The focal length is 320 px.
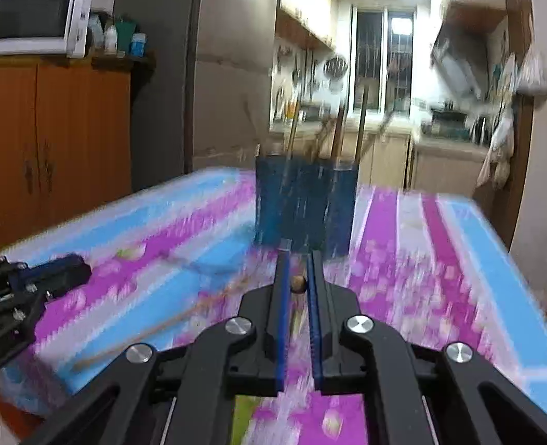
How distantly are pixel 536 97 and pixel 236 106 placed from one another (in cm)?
141.5

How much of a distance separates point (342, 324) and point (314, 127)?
269.3cm

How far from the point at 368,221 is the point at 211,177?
48.2 cm

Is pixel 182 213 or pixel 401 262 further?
pixel 182 213

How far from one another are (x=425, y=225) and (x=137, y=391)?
0.606 meters

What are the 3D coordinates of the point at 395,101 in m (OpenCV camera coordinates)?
(1.437, -1.418, 3.374)

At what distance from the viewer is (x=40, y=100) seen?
72.1cm

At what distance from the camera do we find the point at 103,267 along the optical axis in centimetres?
39.9

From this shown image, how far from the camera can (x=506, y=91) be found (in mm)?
1194

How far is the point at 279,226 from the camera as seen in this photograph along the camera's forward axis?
0.457 metres

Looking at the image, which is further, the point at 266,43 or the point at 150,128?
the point at 266,43

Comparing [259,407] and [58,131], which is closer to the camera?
[259,407]

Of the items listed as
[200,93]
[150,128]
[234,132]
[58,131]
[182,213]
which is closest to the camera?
[182,213]

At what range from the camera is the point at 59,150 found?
834 millimetres

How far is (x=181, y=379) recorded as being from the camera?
0.068 m

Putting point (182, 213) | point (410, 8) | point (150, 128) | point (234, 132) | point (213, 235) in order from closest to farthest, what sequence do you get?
point (213, 235) < point (182, 213) < point (150, 128) < point (234, 132) < point (410, 8)

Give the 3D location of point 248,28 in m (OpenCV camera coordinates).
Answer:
(-0.121, -0.818, 1.176)

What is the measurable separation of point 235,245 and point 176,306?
0.564 ft

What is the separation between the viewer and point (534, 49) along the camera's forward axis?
3.094 ft

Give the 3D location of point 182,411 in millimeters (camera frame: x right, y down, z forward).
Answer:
(-19, 38, 54)

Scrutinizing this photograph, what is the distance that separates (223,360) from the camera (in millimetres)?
69

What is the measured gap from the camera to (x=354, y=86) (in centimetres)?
347.2

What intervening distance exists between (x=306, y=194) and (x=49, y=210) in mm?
873
